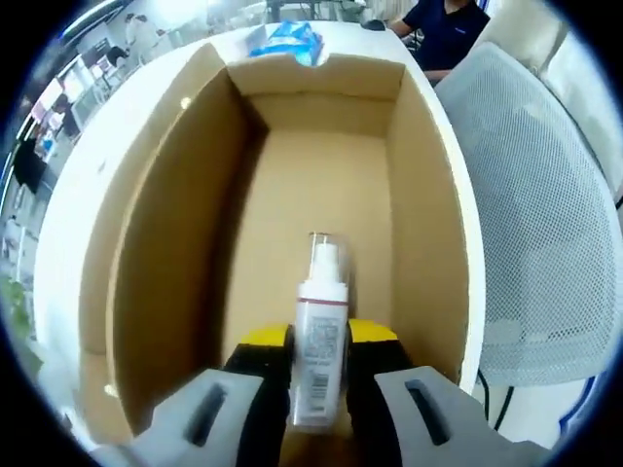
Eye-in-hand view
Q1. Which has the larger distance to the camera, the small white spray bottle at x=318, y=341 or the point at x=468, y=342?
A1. The small white spray bottle at x=318, y=341 is farther.

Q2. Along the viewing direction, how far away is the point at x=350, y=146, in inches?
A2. Close to 7.6 inches.

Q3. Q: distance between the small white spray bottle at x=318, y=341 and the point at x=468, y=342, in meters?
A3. Estimated: 0.071 meters.

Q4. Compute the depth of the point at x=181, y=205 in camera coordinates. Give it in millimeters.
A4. 110 millimeters from the camera.

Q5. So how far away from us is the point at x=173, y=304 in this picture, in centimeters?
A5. The point at x=173, y=304 sits about 10.1 centimeters away.

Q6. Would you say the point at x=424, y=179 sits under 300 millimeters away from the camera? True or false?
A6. True

